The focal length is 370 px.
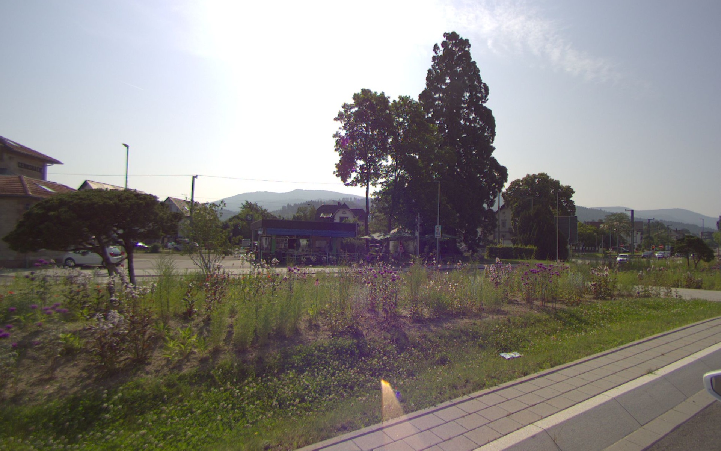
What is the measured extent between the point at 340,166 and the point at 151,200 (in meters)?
30.1

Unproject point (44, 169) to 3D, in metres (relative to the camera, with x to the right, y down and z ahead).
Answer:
(-28.46, -5.02, 32.98)

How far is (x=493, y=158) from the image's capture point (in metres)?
46.8

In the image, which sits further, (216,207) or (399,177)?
(399,177)

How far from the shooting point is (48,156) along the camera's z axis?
33138 mm

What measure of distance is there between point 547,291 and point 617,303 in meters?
1.65

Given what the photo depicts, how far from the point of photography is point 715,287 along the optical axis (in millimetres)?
11714

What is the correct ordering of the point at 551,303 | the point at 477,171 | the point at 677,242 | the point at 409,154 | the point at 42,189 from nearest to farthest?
the point at 551,303
the point at 677,242
the point at 42,189
the point at 409,154
the point at 477,171

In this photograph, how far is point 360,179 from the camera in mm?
38140

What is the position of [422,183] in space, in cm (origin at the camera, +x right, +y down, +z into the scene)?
(601, -437, 3735)

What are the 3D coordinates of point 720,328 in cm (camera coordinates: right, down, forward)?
(527, 142, 546)

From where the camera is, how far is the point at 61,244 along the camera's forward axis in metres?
7.06

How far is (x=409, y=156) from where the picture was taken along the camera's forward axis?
33.9 meters

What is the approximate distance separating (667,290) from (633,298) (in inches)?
144

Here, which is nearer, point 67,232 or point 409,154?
point 67,232

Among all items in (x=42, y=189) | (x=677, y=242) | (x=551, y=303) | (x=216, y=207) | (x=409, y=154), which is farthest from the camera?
(x=409, y=154)

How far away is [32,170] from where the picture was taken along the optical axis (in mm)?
31708

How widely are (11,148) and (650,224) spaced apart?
9684 centimetres

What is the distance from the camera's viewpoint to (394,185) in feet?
116

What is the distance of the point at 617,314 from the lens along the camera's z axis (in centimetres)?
717

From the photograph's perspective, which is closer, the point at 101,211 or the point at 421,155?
the point at 101,211

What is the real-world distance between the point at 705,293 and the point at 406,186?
25.9 metres

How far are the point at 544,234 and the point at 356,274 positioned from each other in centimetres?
4750
